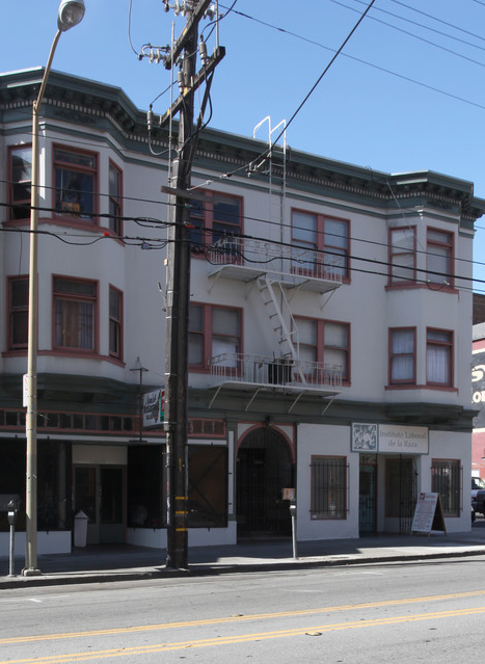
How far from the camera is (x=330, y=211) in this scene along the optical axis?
25.1 m

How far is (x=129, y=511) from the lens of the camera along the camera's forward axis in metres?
22.0

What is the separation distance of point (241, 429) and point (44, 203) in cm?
798

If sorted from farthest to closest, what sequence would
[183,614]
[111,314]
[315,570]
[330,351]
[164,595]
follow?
[330,351]
[111,314]
[315,570]
[164,595]
[183,614]

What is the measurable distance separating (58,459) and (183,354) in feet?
15.7

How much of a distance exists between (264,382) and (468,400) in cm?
810

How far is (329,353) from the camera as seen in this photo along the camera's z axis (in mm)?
24776

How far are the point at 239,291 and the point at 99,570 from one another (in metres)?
9.47

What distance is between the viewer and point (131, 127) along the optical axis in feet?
70.5

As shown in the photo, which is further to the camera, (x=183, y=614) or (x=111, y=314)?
(x=111, y=314)

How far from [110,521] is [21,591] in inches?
314

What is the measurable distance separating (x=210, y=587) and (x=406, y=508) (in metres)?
13.7

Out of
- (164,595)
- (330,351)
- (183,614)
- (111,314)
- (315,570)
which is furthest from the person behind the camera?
(330,351)

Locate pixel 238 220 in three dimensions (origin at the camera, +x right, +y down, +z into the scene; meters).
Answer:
(-0.12, -3.07, 23.33)

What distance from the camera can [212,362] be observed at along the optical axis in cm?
2242

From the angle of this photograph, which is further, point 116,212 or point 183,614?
point 116,212

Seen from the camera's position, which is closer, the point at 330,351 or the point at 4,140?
the point at 4,140

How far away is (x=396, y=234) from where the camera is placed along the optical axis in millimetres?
26199

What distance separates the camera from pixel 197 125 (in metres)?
17.1

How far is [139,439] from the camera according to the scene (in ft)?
67.4

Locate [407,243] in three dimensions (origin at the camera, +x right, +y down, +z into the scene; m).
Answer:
(5.10, -2.71, 26.03)

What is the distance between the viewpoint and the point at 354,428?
2475 centimetres

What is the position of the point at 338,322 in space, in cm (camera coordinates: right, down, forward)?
(284, -27, 2493)
